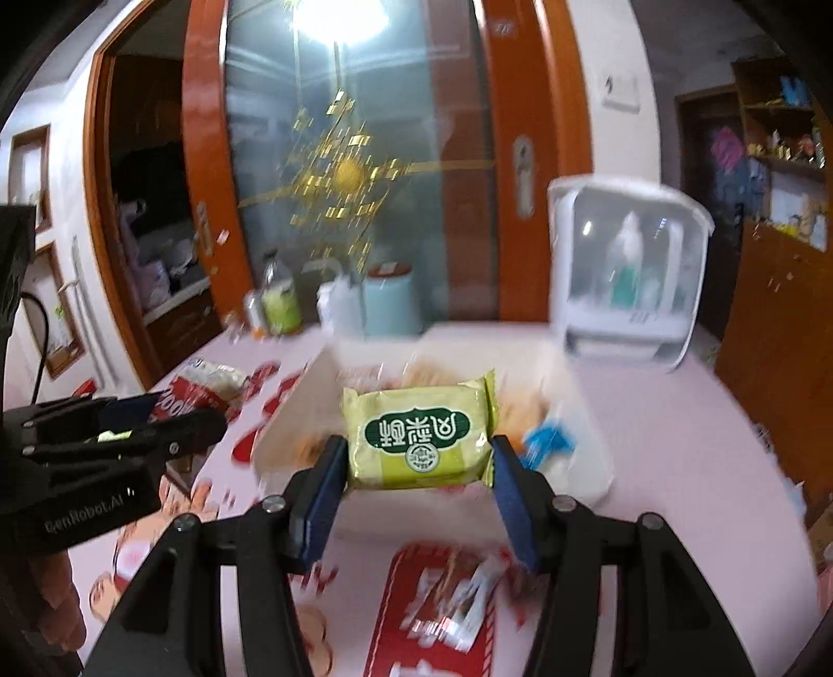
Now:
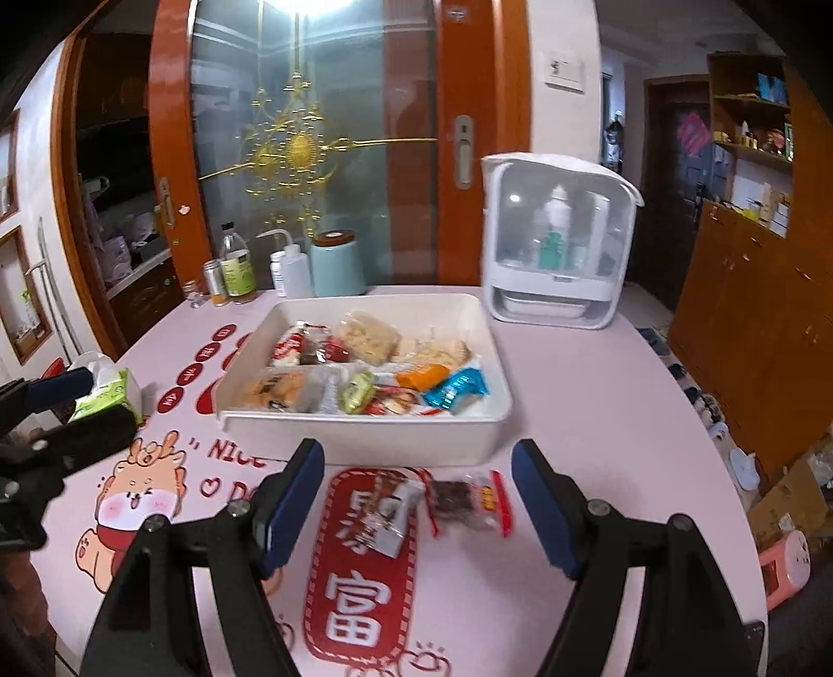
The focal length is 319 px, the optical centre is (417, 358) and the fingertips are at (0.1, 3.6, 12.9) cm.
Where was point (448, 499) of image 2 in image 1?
[533, 586]
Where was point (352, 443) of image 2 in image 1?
[420, 510]
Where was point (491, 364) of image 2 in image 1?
[577, 418]
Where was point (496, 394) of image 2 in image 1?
[588, 455]
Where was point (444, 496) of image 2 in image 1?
[529, 580]
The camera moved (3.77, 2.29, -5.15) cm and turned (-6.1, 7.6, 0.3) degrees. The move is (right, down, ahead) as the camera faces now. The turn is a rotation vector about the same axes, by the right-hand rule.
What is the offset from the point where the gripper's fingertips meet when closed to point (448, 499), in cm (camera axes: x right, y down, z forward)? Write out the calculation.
Match in image 1: (533, 586)
Lens distortion: too large to triangulate
Depth by eye ≈ 27.8 cm
Right of the camera ≈ 2.9 cm
Down from the camera ≈ 13.2 cm
From the fingertips = (right, down, depth) - fingertips = (2.9, 13.2, 27.8) - (0.1, 3.6, 12.9) = (2.8, 9.6, 14.9) cm
Between the fingers? no
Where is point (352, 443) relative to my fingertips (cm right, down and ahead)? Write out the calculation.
Match in image 1: (420, 510)
Lens distortion: too large to triangulate
Depth by eye ≈ 29.7 cm
Right of the camera ≈ -6.3 cm
Down from the camera ≈ 8.3 cm
From the fingertips = (right, down, depth) - fingertips = (-6.3, 8.3, 29.7) - (0.1, 3.6, 12.9) = (-6.4, 4.7, 16.8) cm
Between the fingers? no
